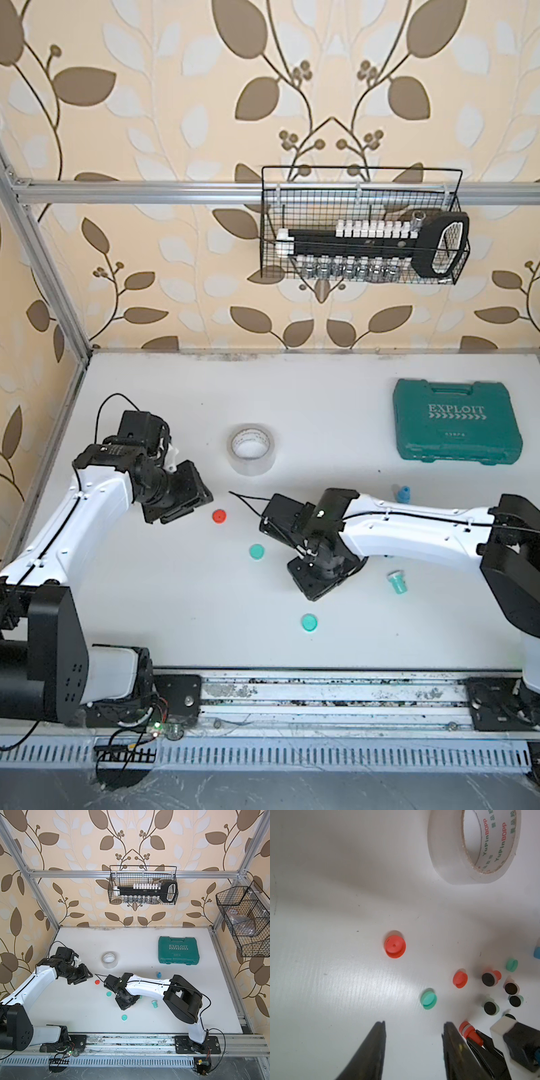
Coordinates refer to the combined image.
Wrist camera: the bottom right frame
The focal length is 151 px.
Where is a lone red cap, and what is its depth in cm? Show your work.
Position in the image: (395, 947)
Edges: (391, 935), (398, 957)
Size in pixels = √((398 - 391)² + (957 - 935)²) = 23 px
True size ≈ 2.8 cm
Distance = focal length × true size / size in pixels = 151 × 2.8 / 23 = 18.4 cm
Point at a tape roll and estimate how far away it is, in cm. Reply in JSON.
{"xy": [472, 845], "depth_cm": 20.1}
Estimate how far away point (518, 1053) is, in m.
0.18
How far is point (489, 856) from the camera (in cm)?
19.5
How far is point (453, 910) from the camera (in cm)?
21.4
